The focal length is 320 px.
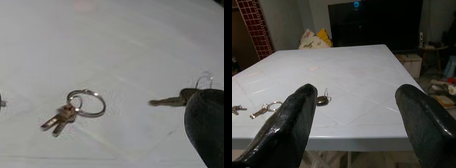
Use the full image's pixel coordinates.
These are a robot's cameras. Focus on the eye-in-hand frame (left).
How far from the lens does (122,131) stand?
313 mm

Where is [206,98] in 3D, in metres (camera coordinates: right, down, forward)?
(0.028, 0.004, 0.098)

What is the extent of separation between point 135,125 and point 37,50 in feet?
0.529

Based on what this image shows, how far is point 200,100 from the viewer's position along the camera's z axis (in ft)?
0.330

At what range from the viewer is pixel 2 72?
1.113 feet

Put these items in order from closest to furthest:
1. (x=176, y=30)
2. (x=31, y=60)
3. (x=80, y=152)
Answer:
(x=80, y=152)
(x=31, y=60)
(x=176, y=30)

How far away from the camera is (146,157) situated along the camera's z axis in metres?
0.293

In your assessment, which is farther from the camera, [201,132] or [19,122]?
[19,122]

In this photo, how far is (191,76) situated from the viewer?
44.4cm

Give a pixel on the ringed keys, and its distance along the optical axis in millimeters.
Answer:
(76, 108), 320 millimeters

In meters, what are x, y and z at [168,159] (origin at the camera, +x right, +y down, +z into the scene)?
(0.051, 0.069, 0.299)

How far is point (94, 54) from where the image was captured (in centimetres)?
42.7

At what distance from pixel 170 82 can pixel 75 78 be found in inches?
5.01

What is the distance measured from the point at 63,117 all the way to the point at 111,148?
0.054 meters

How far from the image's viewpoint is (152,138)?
31.6 centimetres

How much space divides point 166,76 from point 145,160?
0.163 meters

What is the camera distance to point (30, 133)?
277 mm

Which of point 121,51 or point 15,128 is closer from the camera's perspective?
point 15,128
